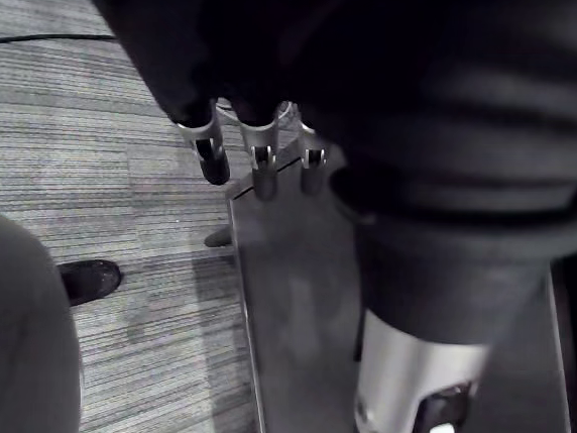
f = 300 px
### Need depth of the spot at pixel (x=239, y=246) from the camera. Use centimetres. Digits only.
44.1

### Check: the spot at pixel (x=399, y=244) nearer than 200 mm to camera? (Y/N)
Y

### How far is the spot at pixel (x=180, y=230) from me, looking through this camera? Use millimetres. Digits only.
601

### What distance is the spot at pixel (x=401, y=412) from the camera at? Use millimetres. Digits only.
98

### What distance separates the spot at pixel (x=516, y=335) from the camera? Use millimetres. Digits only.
154

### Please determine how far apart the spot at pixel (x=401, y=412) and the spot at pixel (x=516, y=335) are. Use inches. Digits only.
3.9

